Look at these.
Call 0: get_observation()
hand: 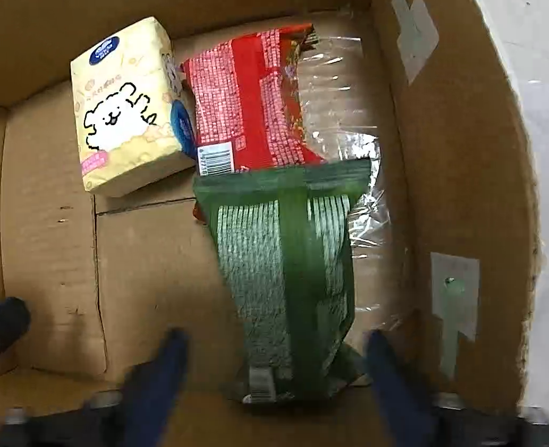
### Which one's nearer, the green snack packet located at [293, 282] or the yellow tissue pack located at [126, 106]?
the green snack packet

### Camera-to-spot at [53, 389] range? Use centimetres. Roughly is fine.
17 cm

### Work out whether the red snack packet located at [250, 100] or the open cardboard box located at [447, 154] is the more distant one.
the red snack packet

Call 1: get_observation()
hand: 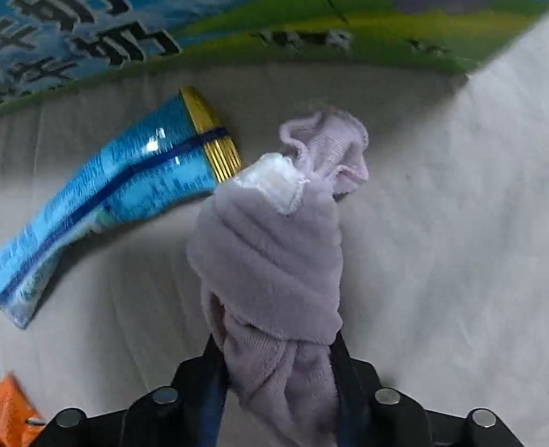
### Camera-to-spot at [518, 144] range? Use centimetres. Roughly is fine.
11 cm

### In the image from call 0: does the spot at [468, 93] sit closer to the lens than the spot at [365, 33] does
yep

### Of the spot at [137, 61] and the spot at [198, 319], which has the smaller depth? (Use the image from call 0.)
the spot at [137, 61]

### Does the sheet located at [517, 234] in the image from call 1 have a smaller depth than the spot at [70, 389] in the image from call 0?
yep

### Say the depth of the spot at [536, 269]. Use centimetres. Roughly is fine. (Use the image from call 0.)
6 cm

